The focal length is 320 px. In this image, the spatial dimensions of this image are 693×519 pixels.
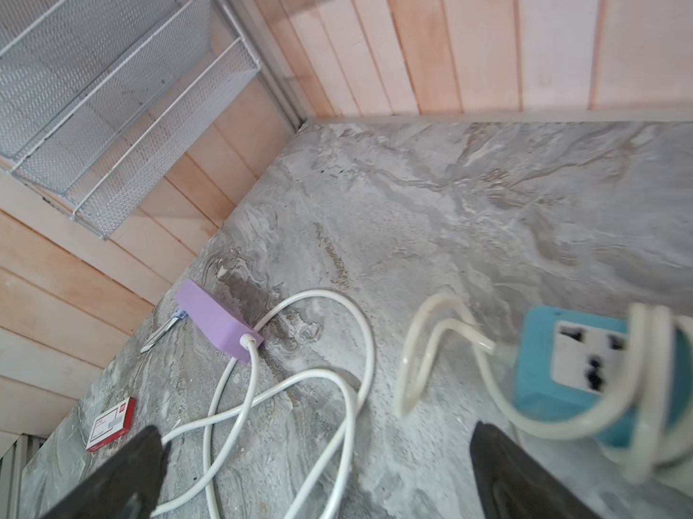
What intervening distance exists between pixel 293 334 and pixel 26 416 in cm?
53.8

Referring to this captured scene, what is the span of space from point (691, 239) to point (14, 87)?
0.621 m

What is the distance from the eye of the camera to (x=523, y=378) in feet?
0.557

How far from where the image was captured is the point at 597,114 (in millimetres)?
312

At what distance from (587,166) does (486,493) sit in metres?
0.289

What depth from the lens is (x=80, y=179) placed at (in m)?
0.399

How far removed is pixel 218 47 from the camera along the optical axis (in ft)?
1.498

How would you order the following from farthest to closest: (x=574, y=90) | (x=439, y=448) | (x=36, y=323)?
(x=36, y=323), (x=574, y=90), (x=439, y=448)

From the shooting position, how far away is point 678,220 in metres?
0.235

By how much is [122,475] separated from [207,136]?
23.52 inches

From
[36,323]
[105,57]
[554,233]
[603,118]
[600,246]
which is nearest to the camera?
[600,246]

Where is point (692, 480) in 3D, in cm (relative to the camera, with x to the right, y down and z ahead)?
(13.9, 8.3, 14.0)

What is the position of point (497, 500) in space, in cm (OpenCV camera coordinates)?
(3.9, 5.9, 8.6)

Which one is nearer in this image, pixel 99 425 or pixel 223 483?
pixel 223 483

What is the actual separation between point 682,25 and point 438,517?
15.17 inches

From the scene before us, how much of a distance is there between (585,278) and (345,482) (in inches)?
8.68

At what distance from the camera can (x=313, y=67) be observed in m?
0.549

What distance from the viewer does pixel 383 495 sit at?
0.728 ft

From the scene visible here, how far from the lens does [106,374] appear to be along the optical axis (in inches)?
18.78

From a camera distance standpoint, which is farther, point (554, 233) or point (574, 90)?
point (574, 90)

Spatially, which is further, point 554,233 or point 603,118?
point 603,118

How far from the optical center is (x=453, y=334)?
262 millimetres

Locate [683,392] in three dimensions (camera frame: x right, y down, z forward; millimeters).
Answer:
(138, 51, 142)
